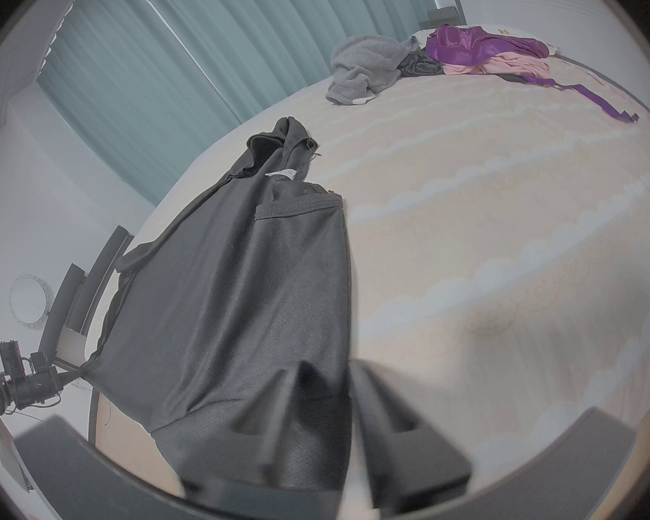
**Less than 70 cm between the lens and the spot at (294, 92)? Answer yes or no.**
No.

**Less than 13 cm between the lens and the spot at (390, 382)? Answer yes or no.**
Yes.

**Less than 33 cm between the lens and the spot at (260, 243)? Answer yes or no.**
Yes.

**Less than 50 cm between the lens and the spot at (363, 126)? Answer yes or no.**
Yes.

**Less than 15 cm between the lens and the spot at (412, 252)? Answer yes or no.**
Yes.

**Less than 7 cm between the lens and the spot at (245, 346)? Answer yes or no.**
No.

